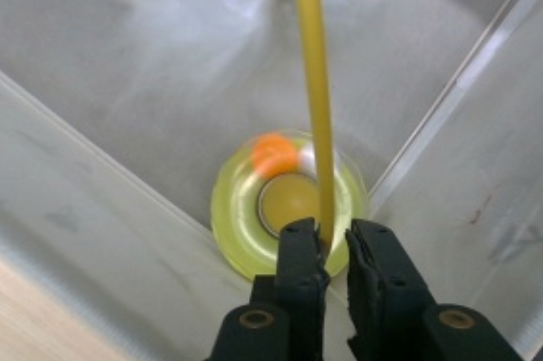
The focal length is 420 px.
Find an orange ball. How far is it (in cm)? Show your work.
Pixel: (275, 156)
Endpoints: (252, 160), (296, 148)
Apparent size = sqrt((296 - 252)^2 + (160 - 148)^2) = 46 px
True size ≈ 2.2 cm
Depth = focal length * true size / apparent size = 420 * 2.2 / 46 = 20.1 cm
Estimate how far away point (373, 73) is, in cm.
27.1
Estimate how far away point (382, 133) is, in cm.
27.3
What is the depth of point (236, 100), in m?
0.271
